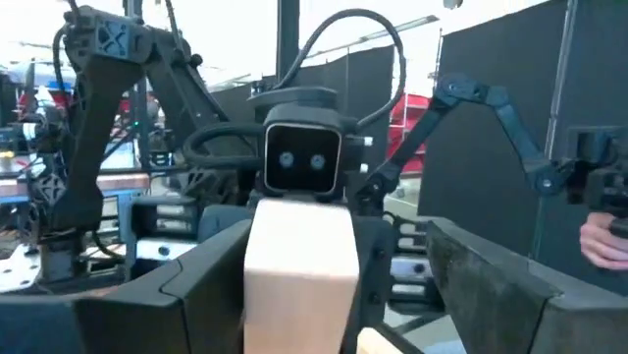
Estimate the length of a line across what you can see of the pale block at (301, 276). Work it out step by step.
Physical size ≈ 2.9 cm
Edge pixels: (244, 276), (358, 276)
Apparent size = 358 - 244 = 114 px
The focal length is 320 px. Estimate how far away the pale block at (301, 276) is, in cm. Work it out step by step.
Depth = focal length * physical size / apparent size = 320 * 2.9 / 114 = 8.1 cm
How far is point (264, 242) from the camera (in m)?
0.086
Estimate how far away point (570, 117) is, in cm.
118.5
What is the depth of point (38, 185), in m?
0.437
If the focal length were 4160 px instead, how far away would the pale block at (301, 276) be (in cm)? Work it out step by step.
Depth = focal length * physical size / apparent size = 4160 * 2.9 / 114 = 105.8 cm
